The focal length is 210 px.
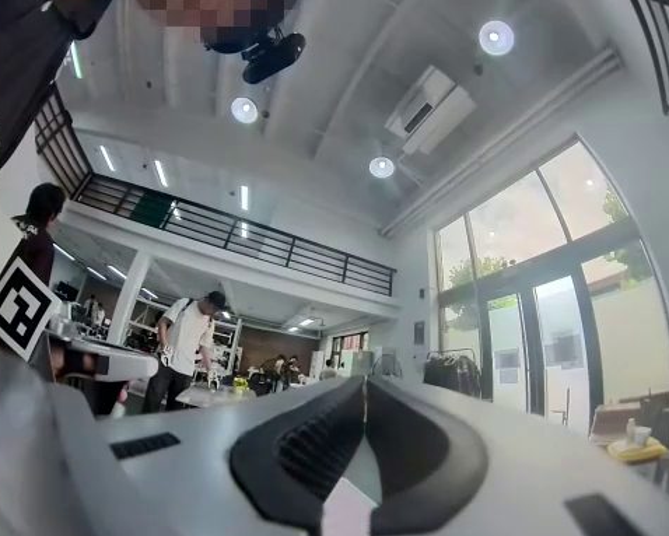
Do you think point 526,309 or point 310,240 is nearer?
point 526,309

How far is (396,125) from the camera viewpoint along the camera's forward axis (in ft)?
11.271

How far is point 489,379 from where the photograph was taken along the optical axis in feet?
8.200

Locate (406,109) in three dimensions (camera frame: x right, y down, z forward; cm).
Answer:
(117.7, -280.1, 307.2)

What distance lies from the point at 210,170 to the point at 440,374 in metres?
7.203

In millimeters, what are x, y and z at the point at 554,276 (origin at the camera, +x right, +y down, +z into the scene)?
(3005, 93, 1979)

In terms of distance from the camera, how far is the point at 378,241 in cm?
563.1

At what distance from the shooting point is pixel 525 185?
267.5 centimetres

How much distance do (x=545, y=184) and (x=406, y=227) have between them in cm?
337.6

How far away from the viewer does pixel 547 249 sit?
7.047 ft

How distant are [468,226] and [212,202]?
24.627 ft

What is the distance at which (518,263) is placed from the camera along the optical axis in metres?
2.550

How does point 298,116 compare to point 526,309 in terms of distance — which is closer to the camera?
point 526,309

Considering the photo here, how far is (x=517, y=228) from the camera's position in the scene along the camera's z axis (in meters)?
2.719

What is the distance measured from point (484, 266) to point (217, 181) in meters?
7.104

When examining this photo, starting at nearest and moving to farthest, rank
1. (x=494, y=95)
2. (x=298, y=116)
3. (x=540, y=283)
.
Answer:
1. (x=540, y=283)
2. (x=494, y=95)
3. (x=298, y=116)

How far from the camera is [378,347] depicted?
15.515 feet

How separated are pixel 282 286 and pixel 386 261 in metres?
2.838

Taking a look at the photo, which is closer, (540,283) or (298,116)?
(540,283)

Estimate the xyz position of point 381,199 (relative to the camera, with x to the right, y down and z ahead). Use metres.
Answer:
(1.380, -2.083, 6.085)

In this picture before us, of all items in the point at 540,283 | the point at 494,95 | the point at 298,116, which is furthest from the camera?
the point at 298,116

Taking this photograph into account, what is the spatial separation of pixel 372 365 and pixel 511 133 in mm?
5475

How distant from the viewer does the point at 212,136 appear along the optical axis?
4868 mm
